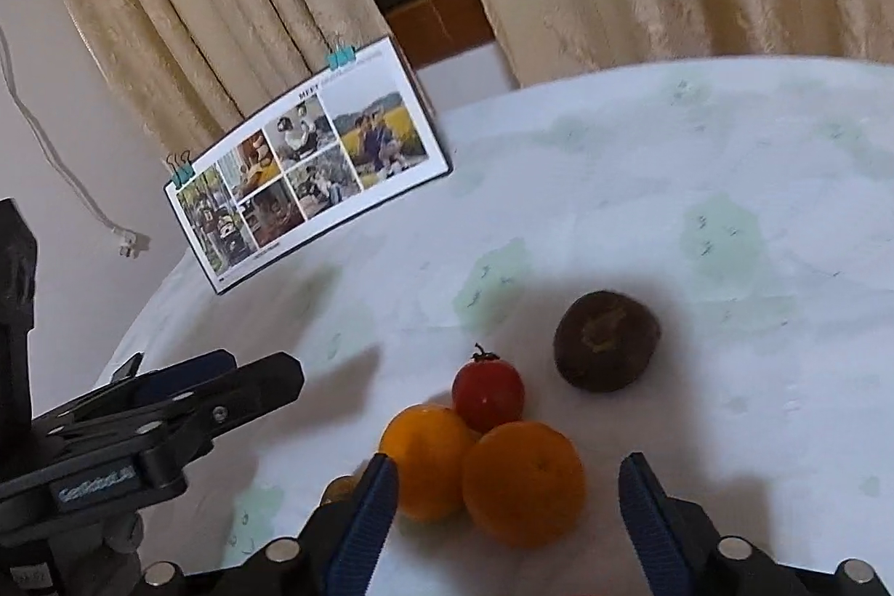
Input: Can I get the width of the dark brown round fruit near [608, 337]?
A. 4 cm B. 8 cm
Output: A. 4 cm
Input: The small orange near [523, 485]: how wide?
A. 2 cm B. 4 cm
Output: B. 4 cm
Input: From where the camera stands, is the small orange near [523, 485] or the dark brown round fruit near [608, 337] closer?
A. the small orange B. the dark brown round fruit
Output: A. the small orange
